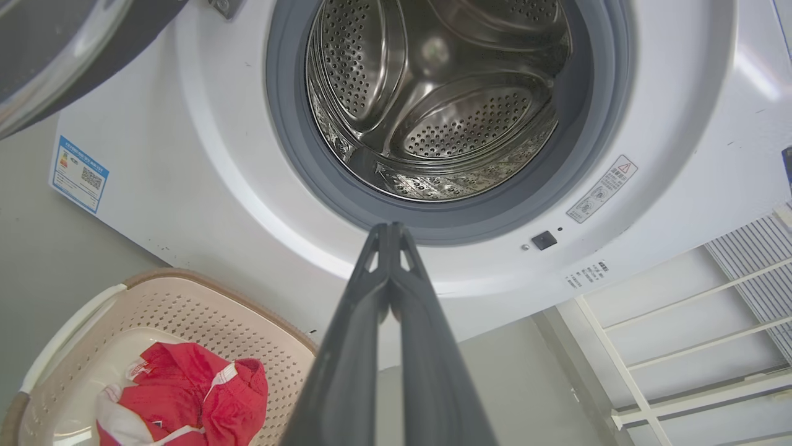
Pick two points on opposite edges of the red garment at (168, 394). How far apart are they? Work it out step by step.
True span ≈ 19.6 cm
Opposite edges: (100, 394), (266, 394)
Span in pixels = 266 - 100 = 166 px
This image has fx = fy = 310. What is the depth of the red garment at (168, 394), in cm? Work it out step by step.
Distance = focal length · true span / span in pixels = 310 · 19.6 / 166 = 36.6 cm
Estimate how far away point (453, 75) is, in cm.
63.4
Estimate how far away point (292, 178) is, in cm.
37.3
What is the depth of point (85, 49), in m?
0.125
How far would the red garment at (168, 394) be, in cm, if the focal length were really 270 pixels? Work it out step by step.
Distance = focal length · true span / span in pixels = 270 · 19.6 / 166 = 31.9 cm
